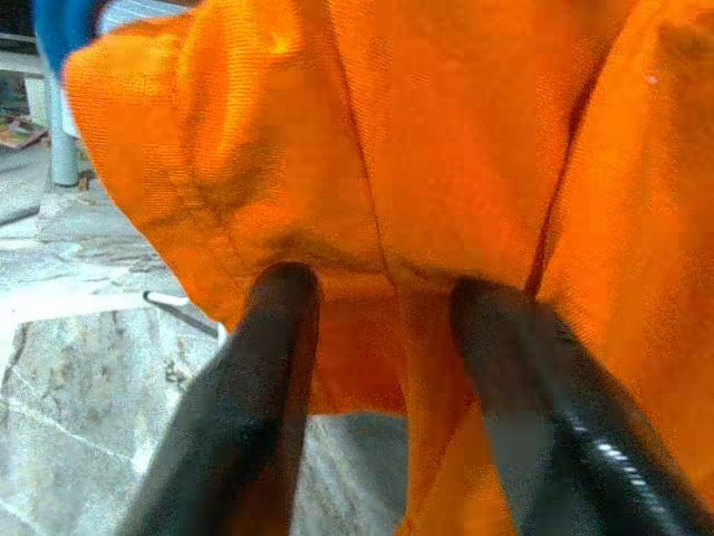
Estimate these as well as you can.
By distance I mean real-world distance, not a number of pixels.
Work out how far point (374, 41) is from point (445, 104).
1.6 centimeters
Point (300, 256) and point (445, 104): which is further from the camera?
point (300, 256)
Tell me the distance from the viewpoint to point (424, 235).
8.8 centimeters
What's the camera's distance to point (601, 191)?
8.1 centimeters
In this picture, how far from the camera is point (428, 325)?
10.4 centimeters
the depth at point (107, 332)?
102.1 centimeters
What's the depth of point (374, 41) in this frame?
7.5 centimeters
